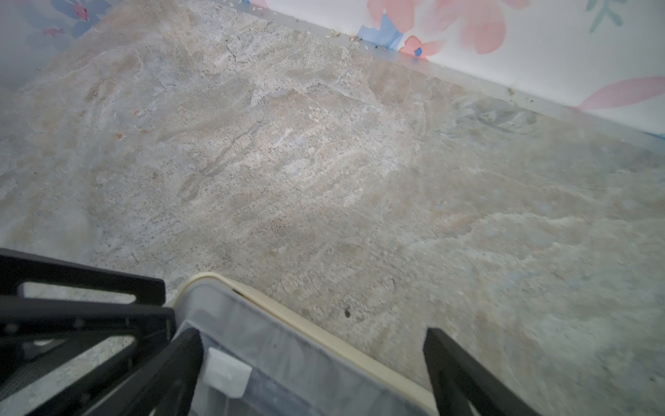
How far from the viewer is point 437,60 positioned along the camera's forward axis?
25.8cm

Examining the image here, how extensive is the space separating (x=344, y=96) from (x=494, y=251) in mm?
186

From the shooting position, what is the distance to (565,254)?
0.18 meters

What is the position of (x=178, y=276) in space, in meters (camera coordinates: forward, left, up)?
(0.175, 0.105, -0.048)

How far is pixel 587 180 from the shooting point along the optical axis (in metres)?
0.20

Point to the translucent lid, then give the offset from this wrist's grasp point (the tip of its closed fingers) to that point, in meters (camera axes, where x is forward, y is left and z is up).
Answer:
[287,345], offset (0.007, 0.014, -0.006)

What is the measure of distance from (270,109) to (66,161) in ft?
0.64

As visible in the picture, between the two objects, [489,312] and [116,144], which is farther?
[116,144]

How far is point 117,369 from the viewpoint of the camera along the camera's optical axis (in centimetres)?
9.0

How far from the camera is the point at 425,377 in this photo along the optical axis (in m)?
0.15

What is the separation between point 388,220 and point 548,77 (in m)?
0.21

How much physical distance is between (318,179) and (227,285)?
116mm

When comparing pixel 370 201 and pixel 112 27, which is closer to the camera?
pixel 370 201

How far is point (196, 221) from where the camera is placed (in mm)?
191

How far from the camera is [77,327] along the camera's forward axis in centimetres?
8.1

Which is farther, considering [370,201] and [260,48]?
[260,48]

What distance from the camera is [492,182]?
20.1 cm

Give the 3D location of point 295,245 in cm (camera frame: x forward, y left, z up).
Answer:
(18.3, 1.8, -2.8)
